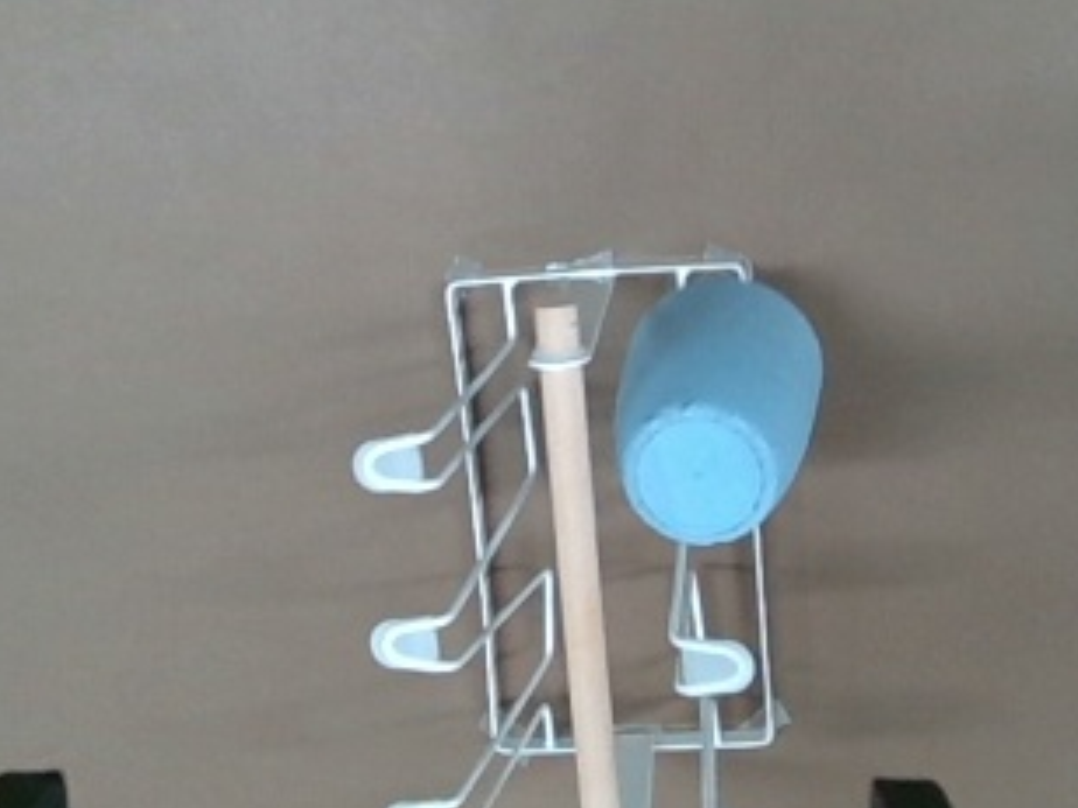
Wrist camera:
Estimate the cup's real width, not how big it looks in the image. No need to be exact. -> About 7cm.
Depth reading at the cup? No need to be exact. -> Depth: 45cm.
